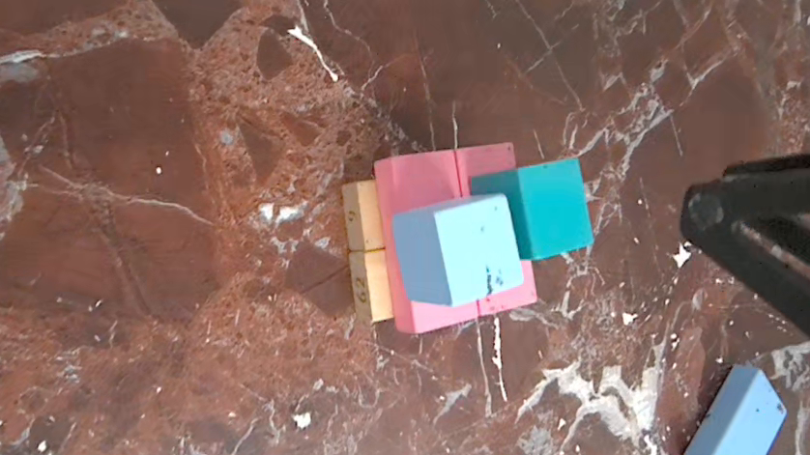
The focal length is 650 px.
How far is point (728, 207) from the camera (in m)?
0.19
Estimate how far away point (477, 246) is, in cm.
21.4
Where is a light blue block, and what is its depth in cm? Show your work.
Position in the image: (454, 240)
Endpoints: (399, 266), (514, 238)
Span in pixels = sqrt((514 - 399)^2 + (266 - 238)^2) = 118 px
Physical span: about 4.0 cm
Depth = focal length * physical span / span in pixels = 650 * 4.0 / 118 = 22.0 cm
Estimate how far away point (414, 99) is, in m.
0.28
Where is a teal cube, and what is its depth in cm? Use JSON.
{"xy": [544, 191], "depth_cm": 22.9}
